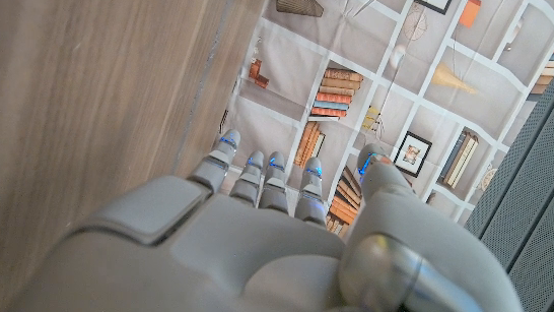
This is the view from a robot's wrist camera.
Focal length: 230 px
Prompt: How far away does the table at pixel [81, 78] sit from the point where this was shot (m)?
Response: About 0.148 metres

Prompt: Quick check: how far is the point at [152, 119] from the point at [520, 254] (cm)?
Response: About 172.9 centimetres

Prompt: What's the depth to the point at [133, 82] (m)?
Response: About 0.199 metres

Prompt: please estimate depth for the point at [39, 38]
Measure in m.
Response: About 0.116 metres

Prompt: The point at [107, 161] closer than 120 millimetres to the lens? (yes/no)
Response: No

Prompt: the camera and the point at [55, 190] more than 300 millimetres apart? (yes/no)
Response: No

